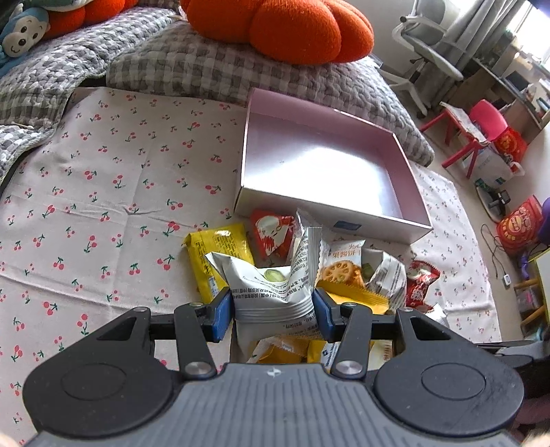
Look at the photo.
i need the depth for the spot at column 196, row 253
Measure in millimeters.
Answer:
The depth is 218 millimeters.
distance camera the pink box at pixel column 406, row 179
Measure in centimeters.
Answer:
Roughly 34.8 centimeters from the viewpoint.
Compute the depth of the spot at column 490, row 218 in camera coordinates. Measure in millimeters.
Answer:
That's 1169 millimeters.
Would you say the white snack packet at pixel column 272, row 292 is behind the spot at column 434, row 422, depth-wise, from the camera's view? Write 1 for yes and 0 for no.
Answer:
1
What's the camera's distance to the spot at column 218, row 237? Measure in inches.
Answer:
Roughly 9.0 inches.
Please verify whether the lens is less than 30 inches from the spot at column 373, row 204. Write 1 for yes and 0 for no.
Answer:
1
